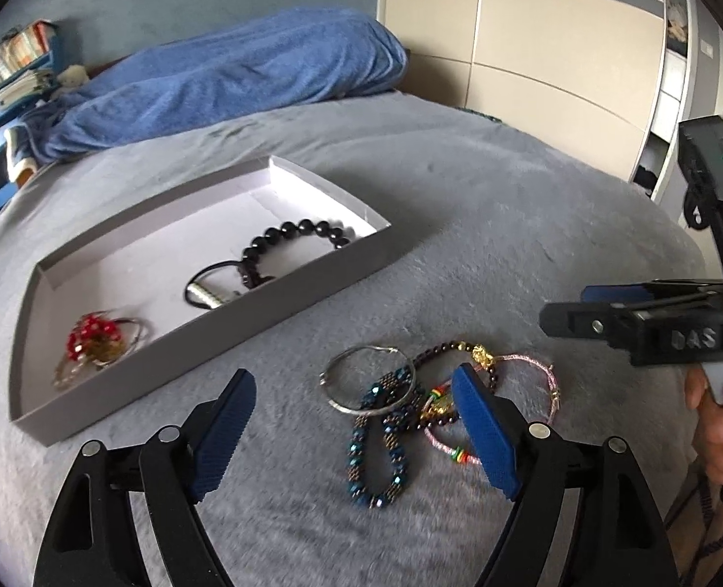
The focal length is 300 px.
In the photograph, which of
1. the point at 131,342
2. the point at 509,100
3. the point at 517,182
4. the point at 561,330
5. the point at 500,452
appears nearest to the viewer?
the point at 500,452

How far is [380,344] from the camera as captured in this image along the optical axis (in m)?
0.180

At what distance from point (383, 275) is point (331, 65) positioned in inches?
34.24

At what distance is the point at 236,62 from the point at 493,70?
3.644 ft

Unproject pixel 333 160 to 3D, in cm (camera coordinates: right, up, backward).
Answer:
(-3.9, 18.7, -39.8)

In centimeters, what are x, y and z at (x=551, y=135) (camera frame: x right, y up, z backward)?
(80.7, 66.5, -96.7)

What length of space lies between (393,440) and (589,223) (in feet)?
1.252

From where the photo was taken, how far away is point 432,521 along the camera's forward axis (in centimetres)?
10.6

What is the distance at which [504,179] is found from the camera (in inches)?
15.18

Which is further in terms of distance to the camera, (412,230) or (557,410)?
(412,230)

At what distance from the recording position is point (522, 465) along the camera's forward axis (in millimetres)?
62

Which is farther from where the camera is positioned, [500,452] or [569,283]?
[569,283]

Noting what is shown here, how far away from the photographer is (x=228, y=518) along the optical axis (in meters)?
0.101

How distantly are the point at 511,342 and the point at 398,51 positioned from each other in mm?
1072

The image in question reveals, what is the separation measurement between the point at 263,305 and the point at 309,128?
0.494 meters

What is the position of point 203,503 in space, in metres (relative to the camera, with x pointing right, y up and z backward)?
(-0.074, -0.099, -0.103)

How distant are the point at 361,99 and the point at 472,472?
3.262 ft

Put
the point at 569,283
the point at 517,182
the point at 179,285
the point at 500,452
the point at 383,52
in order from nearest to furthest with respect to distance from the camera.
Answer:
the point at 500,452
the point at 179,285
the point at 569,283
the point at 517,182
the point at 383,52

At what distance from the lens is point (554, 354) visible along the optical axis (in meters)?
0.172

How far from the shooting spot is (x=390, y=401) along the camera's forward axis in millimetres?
147

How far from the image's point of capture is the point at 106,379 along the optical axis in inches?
4.39

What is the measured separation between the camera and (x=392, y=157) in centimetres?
41.3

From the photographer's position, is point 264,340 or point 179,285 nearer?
point 264,340
